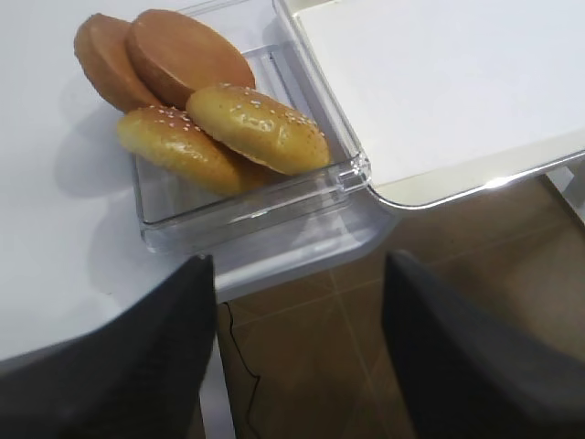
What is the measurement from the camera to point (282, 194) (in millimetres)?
255

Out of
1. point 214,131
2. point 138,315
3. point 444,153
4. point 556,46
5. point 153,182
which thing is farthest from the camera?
point 556,46

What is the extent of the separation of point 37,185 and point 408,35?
322mm

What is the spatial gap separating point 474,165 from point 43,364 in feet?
0.95

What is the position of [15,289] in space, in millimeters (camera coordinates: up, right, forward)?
(-59, -182, 296)

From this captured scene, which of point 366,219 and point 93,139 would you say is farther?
point 93,139

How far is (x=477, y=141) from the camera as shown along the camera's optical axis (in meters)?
0.32

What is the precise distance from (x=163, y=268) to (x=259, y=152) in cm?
10.8

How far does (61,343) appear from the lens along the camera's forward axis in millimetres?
273

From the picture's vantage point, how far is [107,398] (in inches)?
2.26

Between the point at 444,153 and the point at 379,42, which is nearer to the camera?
the point at 444,153

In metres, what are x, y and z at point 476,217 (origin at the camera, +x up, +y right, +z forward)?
(-0.049, 0.488, 1.199)

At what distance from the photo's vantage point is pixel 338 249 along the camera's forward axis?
0.29m

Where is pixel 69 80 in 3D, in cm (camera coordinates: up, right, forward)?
(10.6, -20.1, 40.5)

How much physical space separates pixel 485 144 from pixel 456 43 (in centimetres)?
10.8

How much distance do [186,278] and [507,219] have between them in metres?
1.23

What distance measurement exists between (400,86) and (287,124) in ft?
0.47

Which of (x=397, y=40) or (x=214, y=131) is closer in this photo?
(x=214, y=131)

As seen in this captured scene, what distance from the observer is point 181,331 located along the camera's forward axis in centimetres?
9.2

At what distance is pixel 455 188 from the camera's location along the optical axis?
0.963 ft

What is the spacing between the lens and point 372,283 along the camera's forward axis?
113.1 centimetres

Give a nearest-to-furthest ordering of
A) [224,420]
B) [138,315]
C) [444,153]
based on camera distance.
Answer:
[138,315] < [444,153] < [224,420]

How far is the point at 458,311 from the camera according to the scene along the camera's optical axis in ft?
0.28
